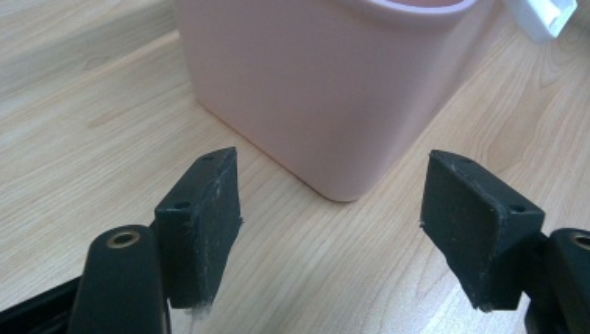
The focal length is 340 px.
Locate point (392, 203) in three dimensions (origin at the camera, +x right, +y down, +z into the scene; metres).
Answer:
(0.061, 0.023, 0.210)

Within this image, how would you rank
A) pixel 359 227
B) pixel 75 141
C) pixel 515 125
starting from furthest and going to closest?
pixel 515 125
pixel 75 141
pixel 359 227

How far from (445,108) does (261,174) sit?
159 mm

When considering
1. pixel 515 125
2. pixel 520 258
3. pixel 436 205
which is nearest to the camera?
pixel 520 258

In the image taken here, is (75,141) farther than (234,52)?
Yes

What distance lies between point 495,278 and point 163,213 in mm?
74

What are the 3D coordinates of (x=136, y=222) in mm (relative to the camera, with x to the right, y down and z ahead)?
(-88, 31, 191)

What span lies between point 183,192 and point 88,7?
0.323m

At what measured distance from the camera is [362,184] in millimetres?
191

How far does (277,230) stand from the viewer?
0.194 m

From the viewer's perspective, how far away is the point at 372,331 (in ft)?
0.545

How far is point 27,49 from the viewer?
270mm

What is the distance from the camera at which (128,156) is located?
8.54 inches

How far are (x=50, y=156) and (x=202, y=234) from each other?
192mm

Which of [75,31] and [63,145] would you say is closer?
[63,145]

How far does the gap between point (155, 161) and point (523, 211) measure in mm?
200

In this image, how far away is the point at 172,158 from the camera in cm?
21.8

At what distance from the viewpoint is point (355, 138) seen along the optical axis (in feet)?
0.518

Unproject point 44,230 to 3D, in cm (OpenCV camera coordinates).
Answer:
(-13.5, 3.4, 18.4)

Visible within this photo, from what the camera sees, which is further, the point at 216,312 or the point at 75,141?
the point at 75,141

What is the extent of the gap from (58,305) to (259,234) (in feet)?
0.434

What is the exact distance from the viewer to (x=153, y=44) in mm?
286

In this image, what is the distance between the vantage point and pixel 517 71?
30.4 centimetres
